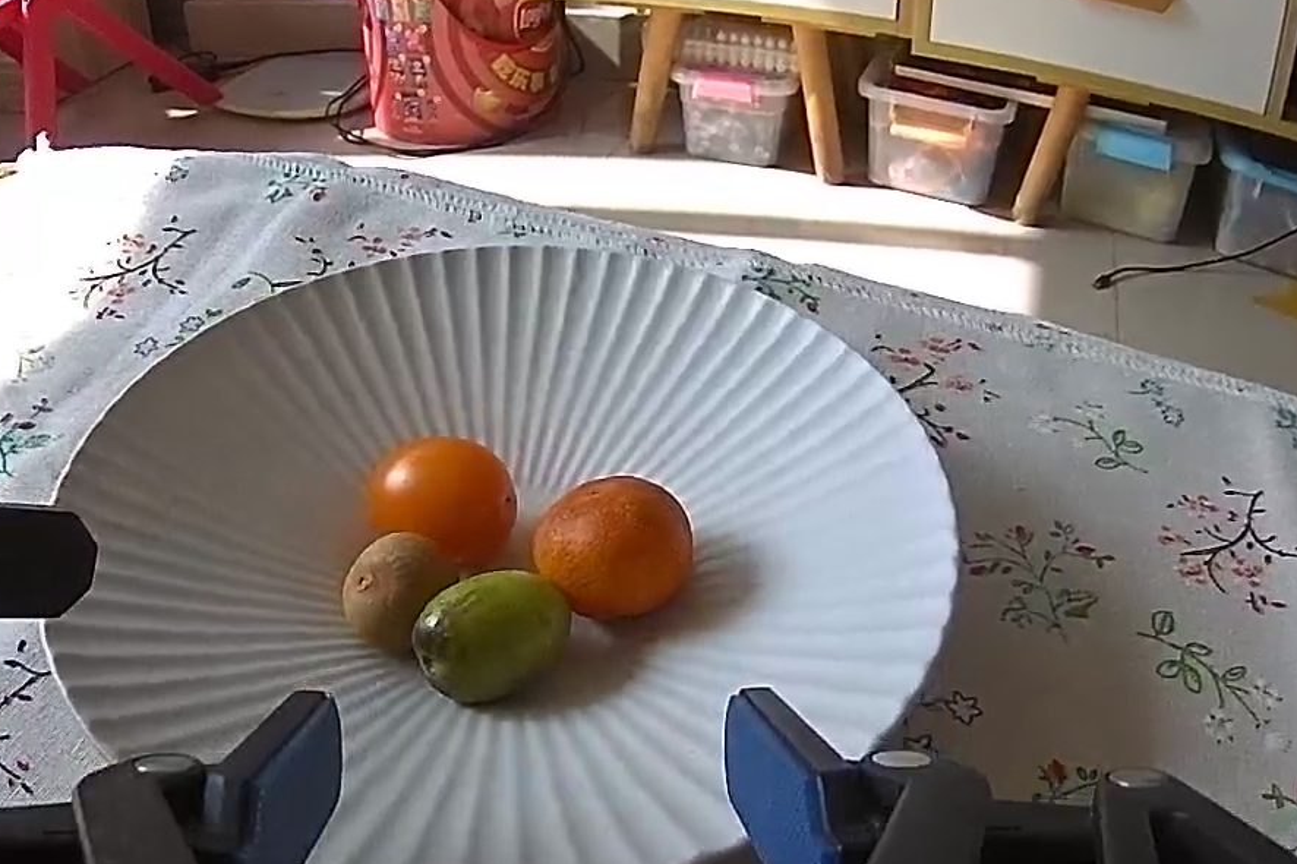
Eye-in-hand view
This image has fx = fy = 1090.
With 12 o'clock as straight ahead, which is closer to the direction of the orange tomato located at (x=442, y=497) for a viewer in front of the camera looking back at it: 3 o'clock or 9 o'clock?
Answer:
3 o'clock
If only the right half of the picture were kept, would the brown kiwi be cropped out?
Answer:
yes
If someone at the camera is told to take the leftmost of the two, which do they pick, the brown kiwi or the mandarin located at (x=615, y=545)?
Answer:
the brown kiwi
